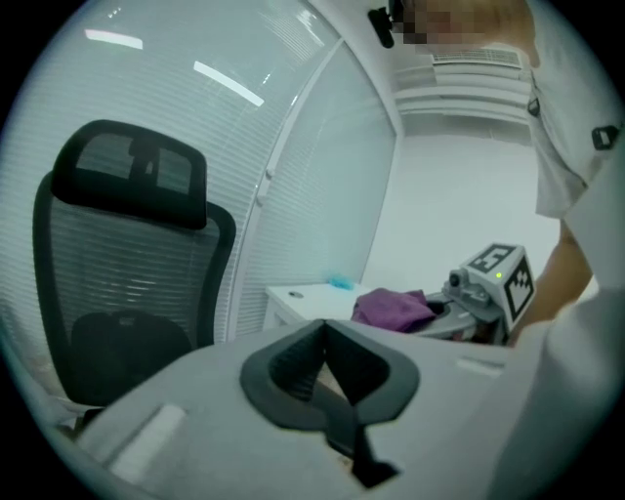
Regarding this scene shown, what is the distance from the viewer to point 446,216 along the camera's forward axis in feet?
3.570

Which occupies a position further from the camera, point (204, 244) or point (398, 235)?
point (398, 235)

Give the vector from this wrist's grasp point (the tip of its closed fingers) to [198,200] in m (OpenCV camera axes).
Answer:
(-0.255, -0.152, 0.138)

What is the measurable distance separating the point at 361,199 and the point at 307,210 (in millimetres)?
537

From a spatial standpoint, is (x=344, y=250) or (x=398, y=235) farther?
(x=398, y=235)

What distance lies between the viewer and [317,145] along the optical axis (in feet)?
2.137

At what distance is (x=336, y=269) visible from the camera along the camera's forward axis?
1012 mm

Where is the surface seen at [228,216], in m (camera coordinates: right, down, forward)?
(-0.253, -0.090, 0.372)

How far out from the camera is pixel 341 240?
979mm

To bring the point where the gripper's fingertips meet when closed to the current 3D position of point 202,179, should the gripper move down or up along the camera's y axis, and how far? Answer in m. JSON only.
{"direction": "up", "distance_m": 0.195}

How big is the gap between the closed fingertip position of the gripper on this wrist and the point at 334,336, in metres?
0.021

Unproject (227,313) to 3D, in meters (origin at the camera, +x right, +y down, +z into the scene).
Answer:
(-0.367, 0.266, 0.510)

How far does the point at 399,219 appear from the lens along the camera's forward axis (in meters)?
1.302

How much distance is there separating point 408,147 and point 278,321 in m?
2.135

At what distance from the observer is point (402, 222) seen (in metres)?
1.283

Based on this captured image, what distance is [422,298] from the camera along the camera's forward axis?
16.6cm

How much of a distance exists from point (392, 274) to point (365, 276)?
24.3 cm

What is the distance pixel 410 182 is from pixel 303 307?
157.8 centimetres

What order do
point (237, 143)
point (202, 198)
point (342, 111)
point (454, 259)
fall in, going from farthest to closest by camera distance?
1. point (454, 259)
2. point (342, 111)
3. point (237, 143)
4. point (202, 198)

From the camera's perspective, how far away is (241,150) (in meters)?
0.427

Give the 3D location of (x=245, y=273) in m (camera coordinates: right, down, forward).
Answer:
(-0.290, 0.103, 0.550)

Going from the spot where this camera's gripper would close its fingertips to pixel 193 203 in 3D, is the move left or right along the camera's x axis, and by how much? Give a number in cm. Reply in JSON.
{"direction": "left", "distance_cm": 26.5}

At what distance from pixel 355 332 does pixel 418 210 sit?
1.535 meters

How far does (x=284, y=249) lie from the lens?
26.32 inches

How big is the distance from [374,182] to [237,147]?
106.0cm

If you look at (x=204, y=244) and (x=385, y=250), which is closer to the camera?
(x=204, y=244)

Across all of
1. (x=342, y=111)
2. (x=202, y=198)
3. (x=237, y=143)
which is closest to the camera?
(x=202, y=198)
